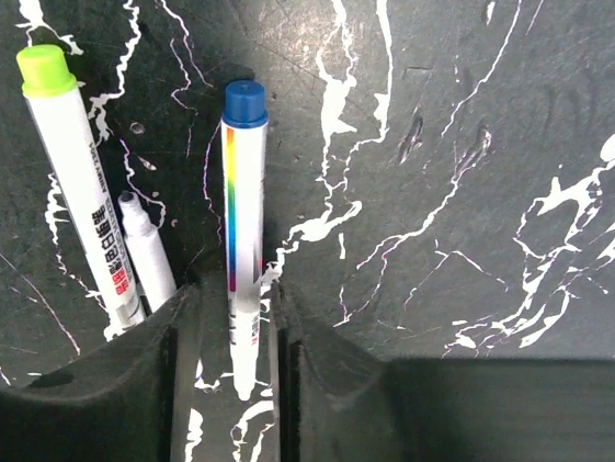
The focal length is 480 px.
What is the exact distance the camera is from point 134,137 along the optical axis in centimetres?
11.1

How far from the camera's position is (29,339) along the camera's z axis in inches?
5.77

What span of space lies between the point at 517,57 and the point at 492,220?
5.5 centimetres

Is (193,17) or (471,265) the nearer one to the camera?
(193,17)

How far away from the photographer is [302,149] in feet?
0.411

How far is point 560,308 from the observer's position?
0.207m

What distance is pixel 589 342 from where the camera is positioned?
9.21 inches

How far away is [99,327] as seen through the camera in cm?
15.0

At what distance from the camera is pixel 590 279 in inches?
7.80

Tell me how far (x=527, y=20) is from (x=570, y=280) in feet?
0.378

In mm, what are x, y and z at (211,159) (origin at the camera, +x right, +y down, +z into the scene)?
(-25, -18, 120)

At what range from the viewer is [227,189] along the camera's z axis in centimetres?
11.9

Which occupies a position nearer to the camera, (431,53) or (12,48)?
(12,48)

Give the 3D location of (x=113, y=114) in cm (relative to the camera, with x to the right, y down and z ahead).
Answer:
(-4.5, -2.7, 10.6)

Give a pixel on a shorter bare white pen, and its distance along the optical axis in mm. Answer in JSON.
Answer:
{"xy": [148, 249], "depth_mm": 125}

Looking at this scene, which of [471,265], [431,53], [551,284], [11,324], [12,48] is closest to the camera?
[12,48]

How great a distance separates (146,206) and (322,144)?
50mm

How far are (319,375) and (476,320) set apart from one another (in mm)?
138
